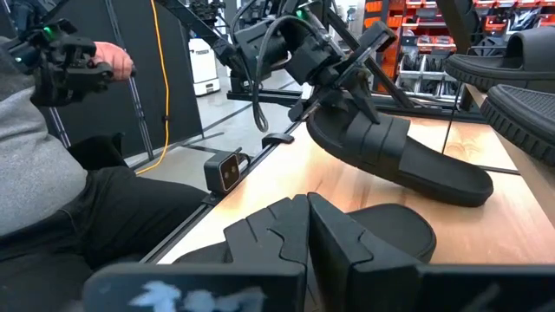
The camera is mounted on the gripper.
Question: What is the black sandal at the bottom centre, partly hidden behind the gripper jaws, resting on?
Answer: It is resting on the light wooden tabletop.

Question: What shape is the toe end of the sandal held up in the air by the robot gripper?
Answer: Rounded

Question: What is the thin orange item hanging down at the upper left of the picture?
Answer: It is an orange cable.

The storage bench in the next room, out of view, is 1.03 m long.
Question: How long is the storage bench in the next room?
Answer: 1.03 m

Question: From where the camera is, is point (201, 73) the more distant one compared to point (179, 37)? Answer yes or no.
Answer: yes

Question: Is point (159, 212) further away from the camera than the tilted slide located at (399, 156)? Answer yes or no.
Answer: yes

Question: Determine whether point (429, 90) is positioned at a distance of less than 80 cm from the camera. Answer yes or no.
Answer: no

